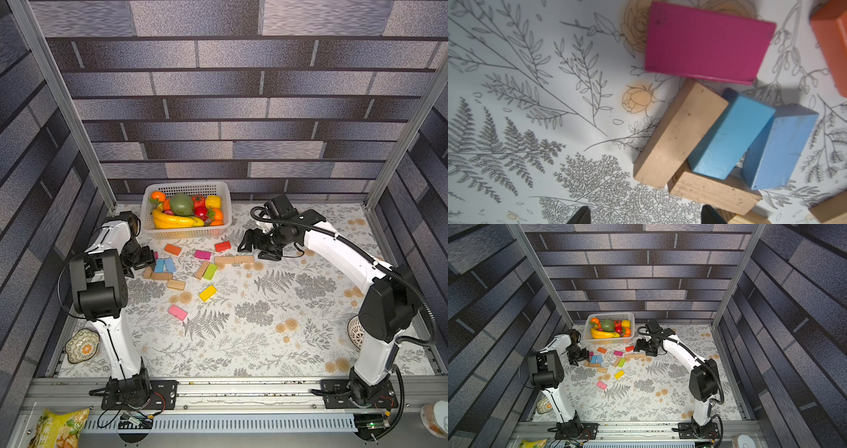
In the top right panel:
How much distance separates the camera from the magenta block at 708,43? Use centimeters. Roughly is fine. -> Depth: 8 cm.
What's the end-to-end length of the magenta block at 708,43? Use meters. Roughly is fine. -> Best guess, 0.06 m.
